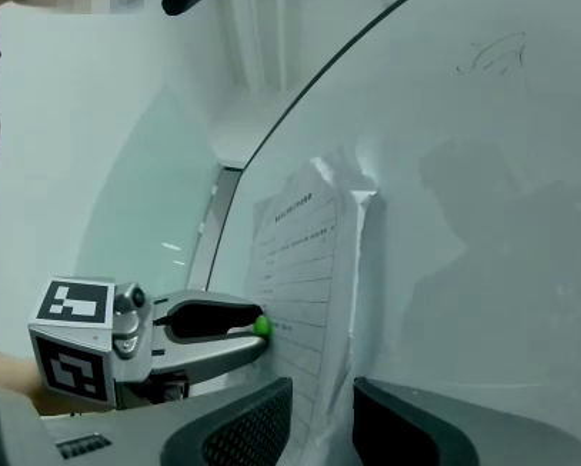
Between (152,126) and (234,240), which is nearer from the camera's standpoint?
(234,240)

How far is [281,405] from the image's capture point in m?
0.080

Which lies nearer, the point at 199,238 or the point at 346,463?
the point at 346,463

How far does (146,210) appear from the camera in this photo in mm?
1240

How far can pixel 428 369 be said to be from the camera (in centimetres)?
7.6

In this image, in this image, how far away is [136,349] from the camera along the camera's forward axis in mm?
134

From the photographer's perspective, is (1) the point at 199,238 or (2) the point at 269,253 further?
(1) the point at 199,238

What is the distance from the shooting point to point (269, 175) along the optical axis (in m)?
0.384

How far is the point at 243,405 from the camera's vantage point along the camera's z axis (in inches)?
2.40

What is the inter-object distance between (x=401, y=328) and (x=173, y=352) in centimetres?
16.5

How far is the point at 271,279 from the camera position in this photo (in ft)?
0.697

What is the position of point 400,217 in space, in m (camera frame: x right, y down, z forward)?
(0.056, -0.009, 0.103)

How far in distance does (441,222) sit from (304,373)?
122 mm

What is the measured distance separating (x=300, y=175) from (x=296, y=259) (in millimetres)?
89

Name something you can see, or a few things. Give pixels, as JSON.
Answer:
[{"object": "whiteboard", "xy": [551, 190]}]

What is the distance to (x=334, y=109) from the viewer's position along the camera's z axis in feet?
0.774

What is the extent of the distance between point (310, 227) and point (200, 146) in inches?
67.63

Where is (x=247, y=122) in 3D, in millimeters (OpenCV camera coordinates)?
(-419, -1056, 2009)
